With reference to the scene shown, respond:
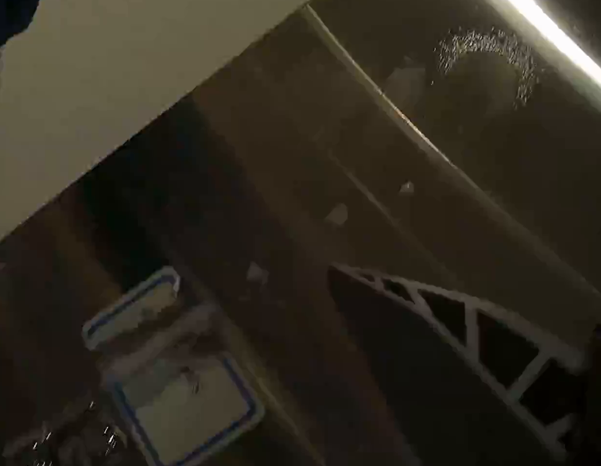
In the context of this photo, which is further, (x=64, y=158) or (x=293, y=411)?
(x=64, y=158)

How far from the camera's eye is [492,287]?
0.237 m

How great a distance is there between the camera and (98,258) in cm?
24.5

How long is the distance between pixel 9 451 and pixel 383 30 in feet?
1.023

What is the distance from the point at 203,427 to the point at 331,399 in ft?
0.192

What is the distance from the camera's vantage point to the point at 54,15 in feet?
1.219

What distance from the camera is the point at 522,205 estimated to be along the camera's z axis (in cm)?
24.9

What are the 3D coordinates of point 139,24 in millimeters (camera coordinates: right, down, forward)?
(-130, -175, 362)

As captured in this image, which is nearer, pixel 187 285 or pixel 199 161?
pixel 187 285

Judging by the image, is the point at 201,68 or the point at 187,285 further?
the point at 201,68

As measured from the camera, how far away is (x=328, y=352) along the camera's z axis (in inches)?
9.05

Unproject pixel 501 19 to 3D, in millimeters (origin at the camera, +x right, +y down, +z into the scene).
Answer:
(125, -124, 284)

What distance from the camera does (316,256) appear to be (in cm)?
24.4

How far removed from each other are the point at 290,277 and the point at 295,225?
2.6 centimetres

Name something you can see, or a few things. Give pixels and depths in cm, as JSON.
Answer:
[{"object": "label", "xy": [188, 407], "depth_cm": 22.3}]

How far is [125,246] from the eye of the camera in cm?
24.8

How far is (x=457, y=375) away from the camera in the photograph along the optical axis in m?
0.081

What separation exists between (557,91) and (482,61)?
4.3 cm
